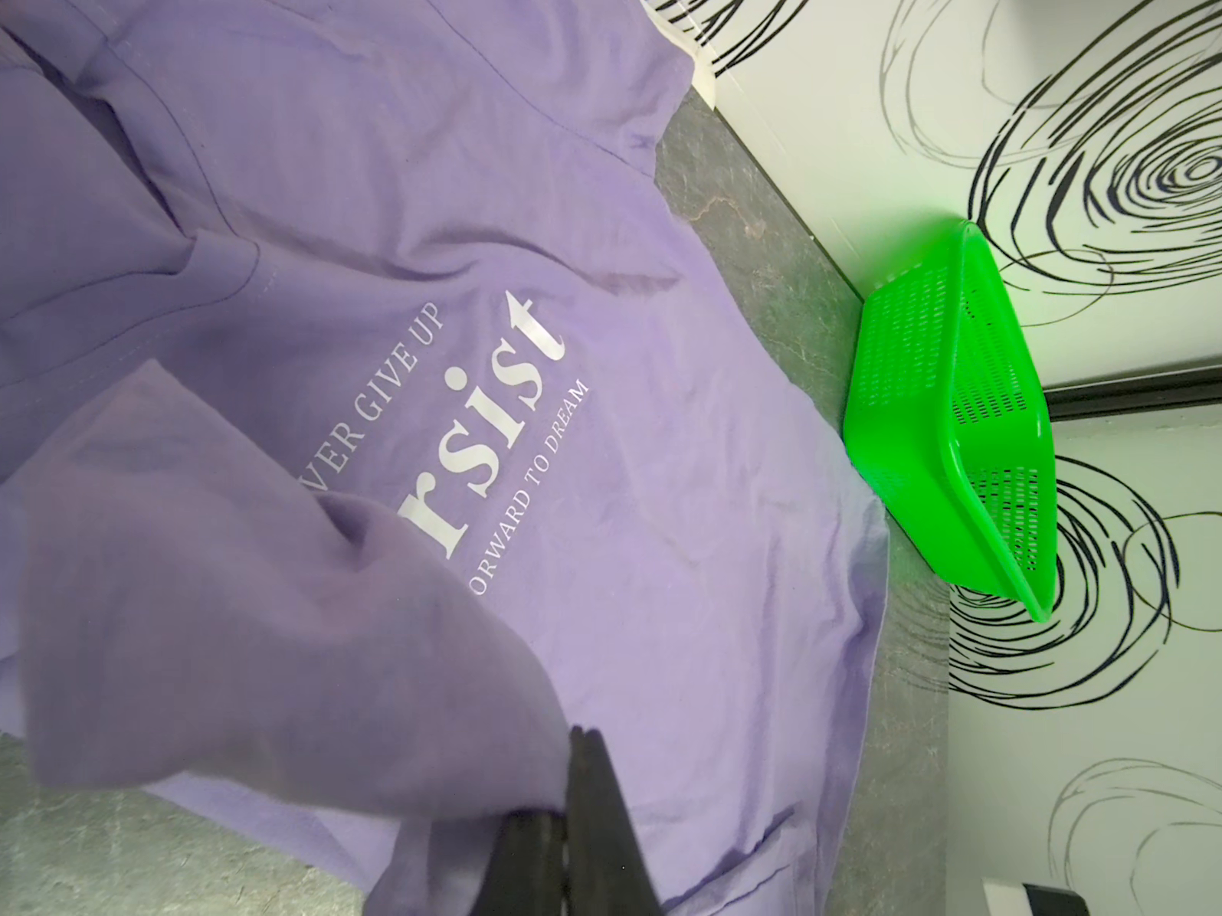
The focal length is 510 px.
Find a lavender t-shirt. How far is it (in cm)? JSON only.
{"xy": [339, 205], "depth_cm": 21.3}
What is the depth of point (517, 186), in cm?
27.1
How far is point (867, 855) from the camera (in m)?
0.463
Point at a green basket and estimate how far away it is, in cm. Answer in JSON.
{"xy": [946, 429], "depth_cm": 39.6}
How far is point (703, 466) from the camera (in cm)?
35.4
